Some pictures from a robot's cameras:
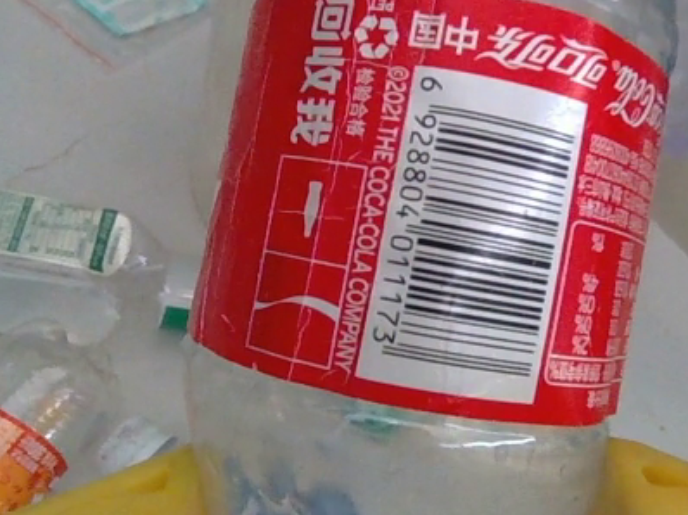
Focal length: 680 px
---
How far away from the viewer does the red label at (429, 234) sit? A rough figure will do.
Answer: 0.07 m
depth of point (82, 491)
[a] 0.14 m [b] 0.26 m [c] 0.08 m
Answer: [c] 0.08 m
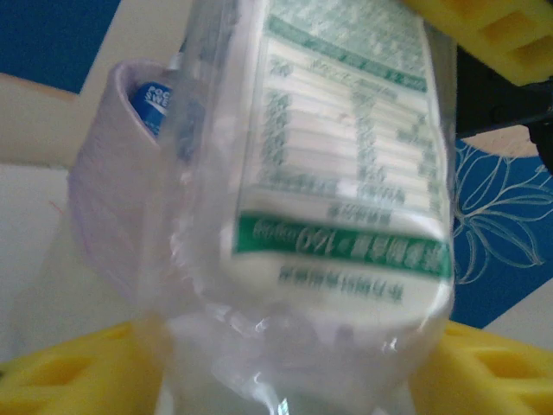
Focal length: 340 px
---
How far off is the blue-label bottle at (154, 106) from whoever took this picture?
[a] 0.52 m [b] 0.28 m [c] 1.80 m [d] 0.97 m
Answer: [b] 0.28 m
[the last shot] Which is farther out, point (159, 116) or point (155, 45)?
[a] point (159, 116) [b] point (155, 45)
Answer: [b] point (155, 45)
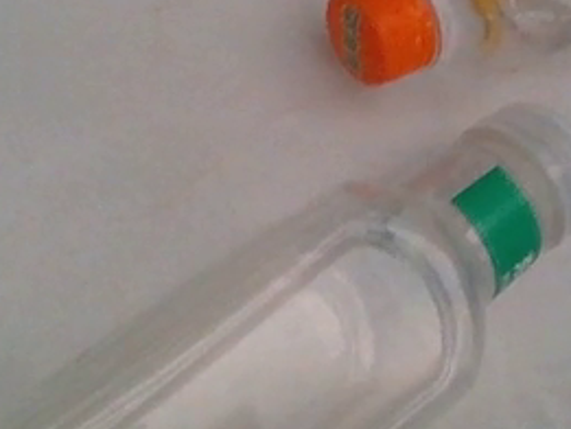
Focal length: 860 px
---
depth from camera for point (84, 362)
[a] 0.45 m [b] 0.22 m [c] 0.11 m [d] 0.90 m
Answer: [b] 0.22 m
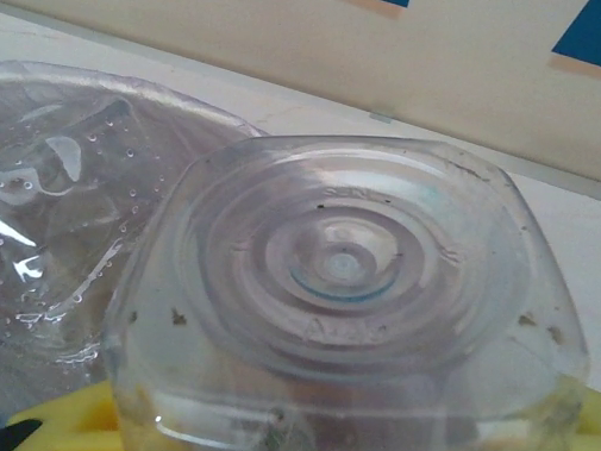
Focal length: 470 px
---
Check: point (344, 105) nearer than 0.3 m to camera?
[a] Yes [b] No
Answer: [b] No
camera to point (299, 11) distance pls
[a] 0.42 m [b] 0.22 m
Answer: [a] 0.42 m
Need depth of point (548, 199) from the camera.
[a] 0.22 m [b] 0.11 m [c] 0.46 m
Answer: [c] 0.46 m
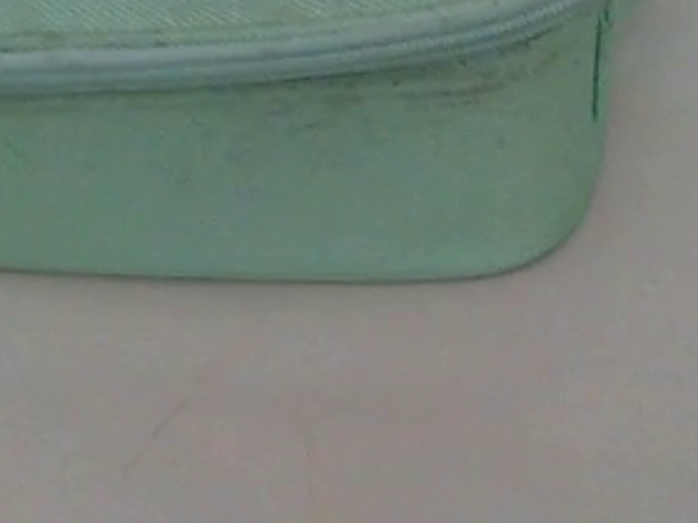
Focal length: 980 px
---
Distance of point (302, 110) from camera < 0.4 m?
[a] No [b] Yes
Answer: [b] Yes
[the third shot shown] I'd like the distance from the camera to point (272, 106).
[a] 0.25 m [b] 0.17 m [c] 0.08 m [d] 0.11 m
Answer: [a] 0.25 m
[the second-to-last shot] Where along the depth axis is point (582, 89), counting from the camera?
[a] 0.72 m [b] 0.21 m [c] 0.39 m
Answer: [c] 0.39 m
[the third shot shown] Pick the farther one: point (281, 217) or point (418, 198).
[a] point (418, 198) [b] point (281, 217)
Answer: [b] point (281, 217)
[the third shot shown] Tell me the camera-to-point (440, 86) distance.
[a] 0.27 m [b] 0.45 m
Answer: [a] 0.27 m
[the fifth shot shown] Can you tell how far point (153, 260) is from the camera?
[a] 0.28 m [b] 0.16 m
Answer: [a] 0.28 m
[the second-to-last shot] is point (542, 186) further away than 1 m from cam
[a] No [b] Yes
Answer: [a] No
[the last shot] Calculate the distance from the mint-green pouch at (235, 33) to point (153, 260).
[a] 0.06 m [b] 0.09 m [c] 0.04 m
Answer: [b] 0.09 m
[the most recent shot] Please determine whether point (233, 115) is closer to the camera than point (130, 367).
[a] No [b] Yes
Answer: [b] Yes
